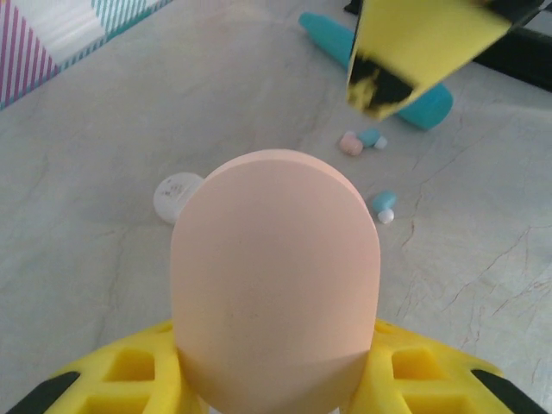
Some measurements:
- pixel [354, 172] depth (from camera): 308 millimetres
- pixel [393, 166] / the pink case near [274, 285] distance: 272 millimetres
- camera depth of pixel [344, 254]: 64 millimetres
- measured distance pixel [344, 254] to pixel [447, 333]: 206 millimetres
- real distance pixel [511, 84] to pixel [427, 109]: 130 millimetres
- pixel [447, 333] distance to camera: 226 millimetres
- which nearer pixel [393, 166] or the pink case near [274, 285]: the pink case near [274, 285]
- camera range to pixel [427, 109]: 305 millimetres
